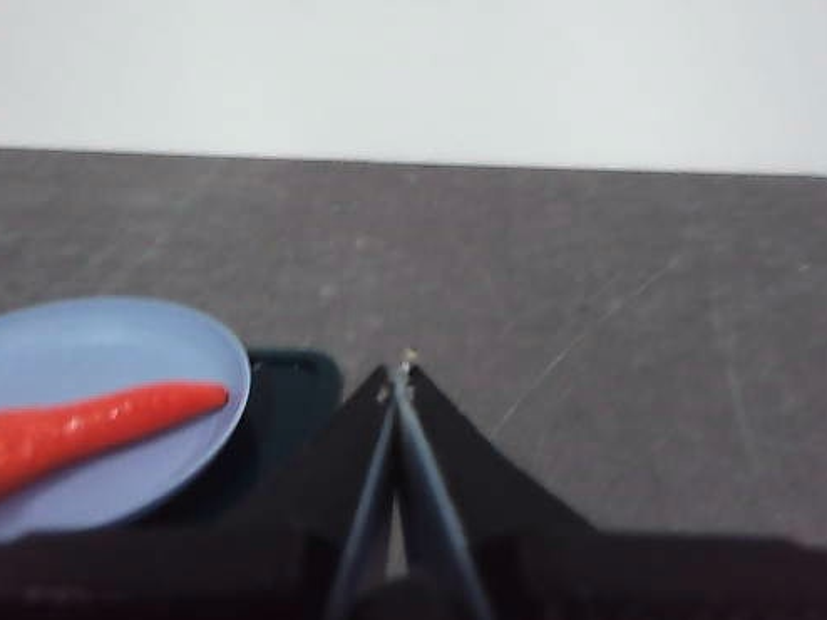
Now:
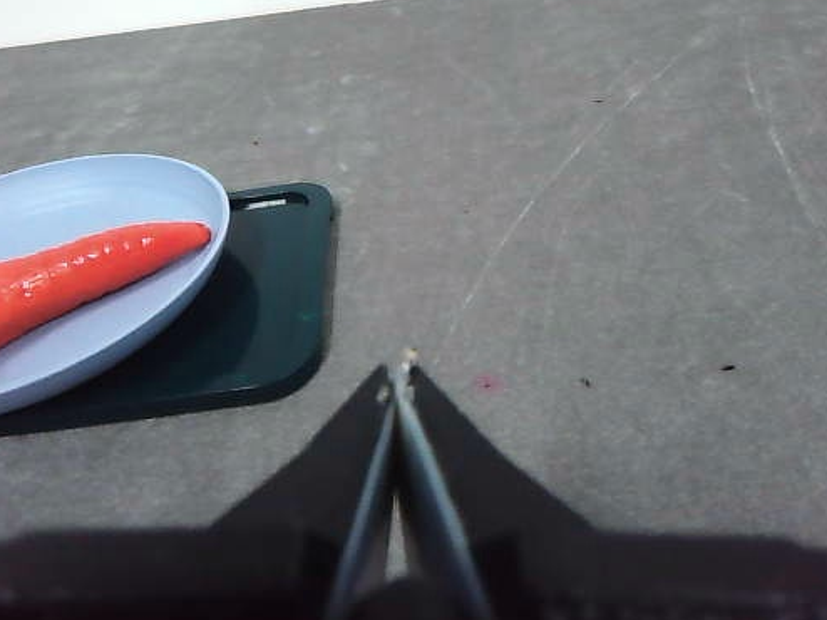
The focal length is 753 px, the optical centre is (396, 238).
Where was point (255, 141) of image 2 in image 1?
[272, 295]
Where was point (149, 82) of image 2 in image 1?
[180, 213]
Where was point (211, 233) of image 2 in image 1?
[229, 396]
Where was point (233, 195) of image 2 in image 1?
[250, 352]
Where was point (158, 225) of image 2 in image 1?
[183, 385]
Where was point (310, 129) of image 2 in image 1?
[323, 291]
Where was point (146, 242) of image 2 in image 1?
[172, 400]
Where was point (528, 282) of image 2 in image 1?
hidden
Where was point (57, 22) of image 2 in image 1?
[100, 134]
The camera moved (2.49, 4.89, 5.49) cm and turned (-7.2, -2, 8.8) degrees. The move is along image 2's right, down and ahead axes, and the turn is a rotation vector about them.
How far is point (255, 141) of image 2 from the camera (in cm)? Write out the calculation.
Match in image 1: (272, 295)
Lens distortion: small
With the camera's turn undone = (272, 295) rotated by (7.2, 2, -8.8) degrees = (302, 217)
Shift in y = 217 − 141 = 76 px
Pixels from centre = 217 − 238 = -21 px
Depth = (focal length × move down − pixels from centre × move ahead) / shift = (753 × 4.89 − (-21) × 5.49) / 76 = (3682.17 − (-115.29)) / 76 = 3797.46 / 76 = 50.0 cm
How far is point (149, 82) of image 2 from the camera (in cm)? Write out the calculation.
Match in image 1: (180, 213)
Lens distortion: small
With the camera's turn undone = (180, 213) rotated by (7.2, 2, -8.8) degrees = (198, 150)
Shift in y = 150 − 82 = 68 px
Pixels from centre = 150 − 238 = -88 px
Depth = (focal length × move down − pixels from centre × move ahead) / shift = (753 × 4.89 − (-88) × 5.49) / 68 = (3682.17 − (-483.12)) / 68 = 4165.29 / 68 = 61.3 cm
